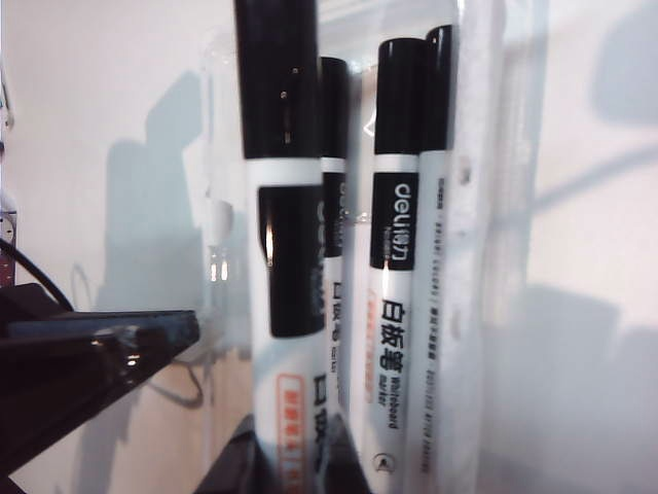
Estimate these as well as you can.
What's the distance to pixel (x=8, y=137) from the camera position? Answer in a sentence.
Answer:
From the look of it, pixel (x=8, y=137) is 43.5 cm from the camera.
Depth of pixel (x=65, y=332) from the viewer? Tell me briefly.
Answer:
Measured from the camera, pixel (x=65, y=332) is 13.4 cm away.
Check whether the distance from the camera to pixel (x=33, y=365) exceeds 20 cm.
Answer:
No.
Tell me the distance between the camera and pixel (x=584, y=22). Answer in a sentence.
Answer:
From the look of it, pixel (x=584, y=22) is 11.5 cm from the camera.
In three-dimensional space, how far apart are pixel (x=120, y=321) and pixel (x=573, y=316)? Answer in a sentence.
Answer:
A string stretched from pixel (x=120, y=321) to pixel (x=573, y=316) would measure 12.5 cm.
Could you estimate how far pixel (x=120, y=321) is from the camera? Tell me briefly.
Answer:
The camera depth at pixel (x=120, y=321) is 13.8 cm.
